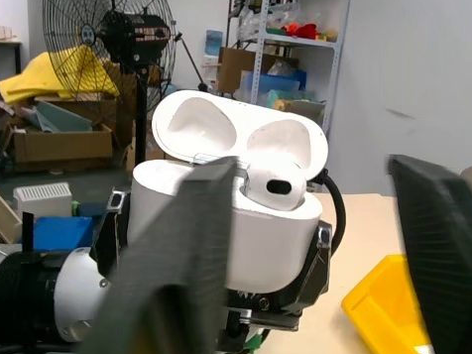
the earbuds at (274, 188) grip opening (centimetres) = 2.4
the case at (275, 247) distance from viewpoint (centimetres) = 15.0
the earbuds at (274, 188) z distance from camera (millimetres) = 149
